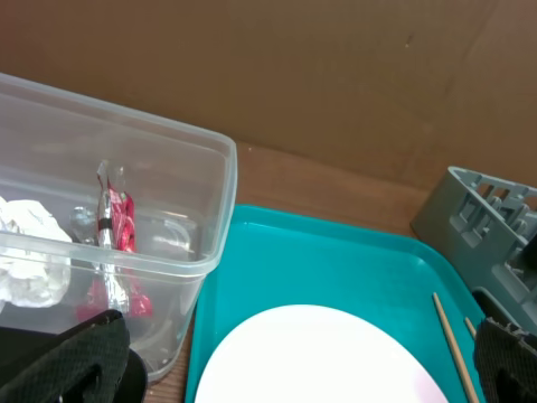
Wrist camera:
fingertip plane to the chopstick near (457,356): 6.7 in
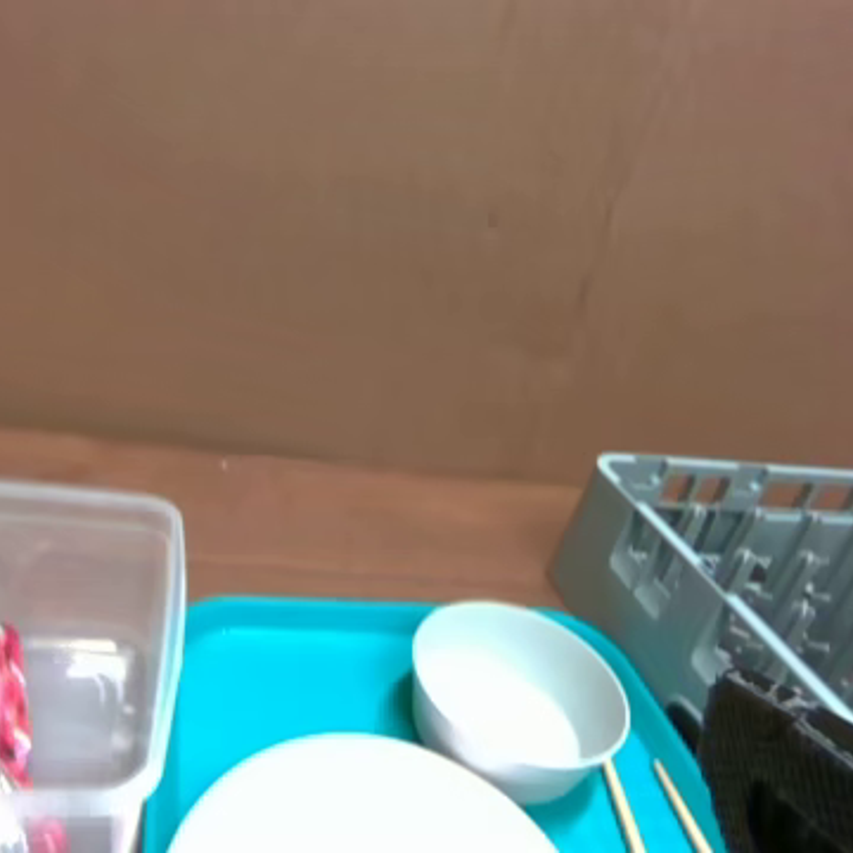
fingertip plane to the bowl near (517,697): 10.7 in
